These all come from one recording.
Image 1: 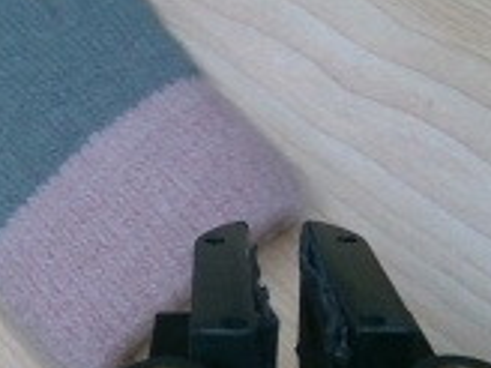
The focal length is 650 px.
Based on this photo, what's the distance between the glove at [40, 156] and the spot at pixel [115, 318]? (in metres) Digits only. 0.055
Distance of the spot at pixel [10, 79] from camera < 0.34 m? Yep
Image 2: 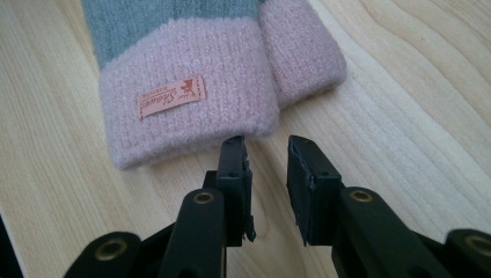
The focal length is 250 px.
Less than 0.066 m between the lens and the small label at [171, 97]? Nope
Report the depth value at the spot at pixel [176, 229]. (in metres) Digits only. 0.058
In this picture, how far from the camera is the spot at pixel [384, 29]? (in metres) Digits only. 0.130
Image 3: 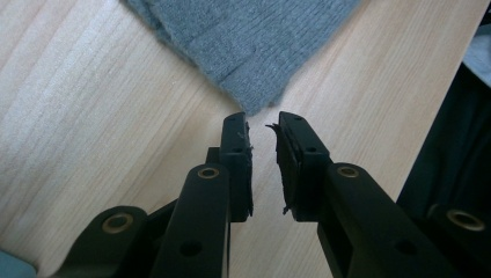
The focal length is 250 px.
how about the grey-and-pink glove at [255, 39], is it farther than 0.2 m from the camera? Nope
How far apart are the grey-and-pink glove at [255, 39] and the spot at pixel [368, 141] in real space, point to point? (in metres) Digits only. 0.091
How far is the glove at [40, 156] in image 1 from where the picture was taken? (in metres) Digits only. 0.186
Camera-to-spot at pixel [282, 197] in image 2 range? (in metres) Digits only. 0.120
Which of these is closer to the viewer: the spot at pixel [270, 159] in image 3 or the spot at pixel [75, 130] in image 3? spot at pixel [75, 130] in image 3
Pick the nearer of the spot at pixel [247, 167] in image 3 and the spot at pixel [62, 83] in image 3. spot at pixel [247, 167] in image 3
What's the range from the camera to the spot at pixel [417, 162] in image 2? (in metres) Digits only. 0.116
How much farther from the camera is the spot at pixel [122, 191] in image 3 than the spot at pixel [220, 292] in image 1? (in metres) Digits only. 0.033
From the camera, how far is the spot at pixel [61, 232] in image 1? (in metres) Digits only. 0.172
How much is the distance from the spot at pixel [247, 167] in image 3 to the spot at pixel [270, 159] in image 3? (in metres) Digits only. 0.055
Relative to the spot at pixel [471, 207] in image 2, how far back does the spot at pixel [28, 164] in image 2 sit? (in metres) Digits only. 0.028
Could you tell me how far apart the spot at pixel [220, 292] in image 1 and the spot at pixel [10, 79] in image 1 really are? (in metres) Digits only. 0.144
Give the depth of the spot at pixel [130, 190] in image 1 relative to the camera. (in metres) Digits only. 0.172
